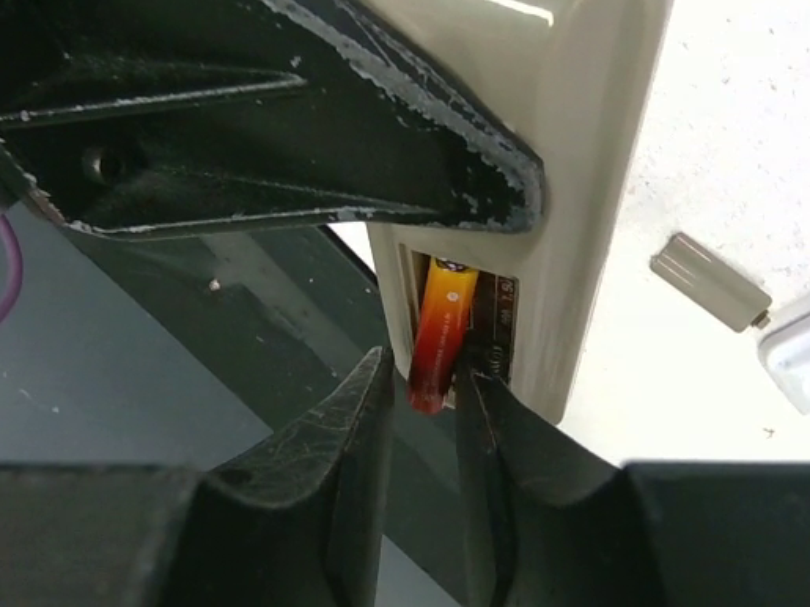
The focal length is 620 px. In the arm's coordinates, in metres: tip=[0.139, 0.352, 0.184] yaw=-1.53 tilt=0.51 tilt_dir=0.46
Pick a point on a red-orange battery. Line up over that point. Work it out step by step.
Red-orange battery: at (449, 291)
Spot straight below the gripper: (421, 359)
Offset right in the image ≈ 0.009 m
Offset up in the image ≈ 0.025 m
Image right, in the arm's axes = (cos(yaw), sin(yaw)) = (cos(-1.53), sin(-1.53)) = (0.041, -0.999)
Image up, in the arm's axes = (-sin(yaw), cos(yaw)) = (0.999, 0.041)
Move = offset right × image right + offset up × image up = 0.009 × (0.041, -0.999) + 0.025 × (0.999, 0.041) = (0.025, -0.008) m
New position = tip + move = (0.139, 0.352) + (0.025, -0.008) = (0.164, 0.344) m
Length of the move = √(0.025² + (-0.008)²) = 0.026 m
Lined up to begin with (within 0.02 m)? 0.026 ≥ 0.02, so no
